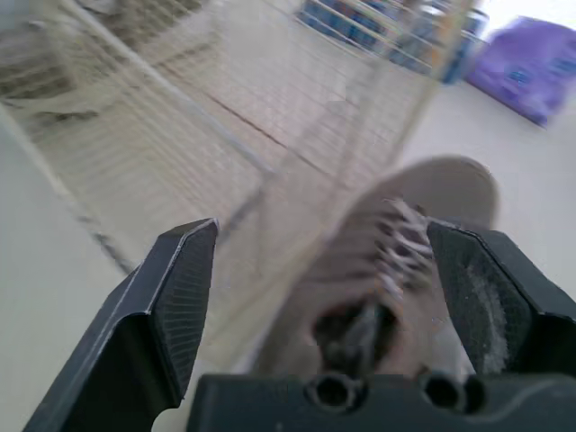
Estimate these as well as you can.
- The surface at (x=79, y=119) vs the surface at (x=177, y=233), which is nearer the lens?
- the surface at (x=177, y=233)
- Between the surface at (x=171, y=373) and the surface at (x=79, y=119), what's the distance? Round it.
- approximately 36 centimeters
- Could you estimate how far the surface at (x=487, y=344) is from the camera? Round it.
- approximately 7 centimeters
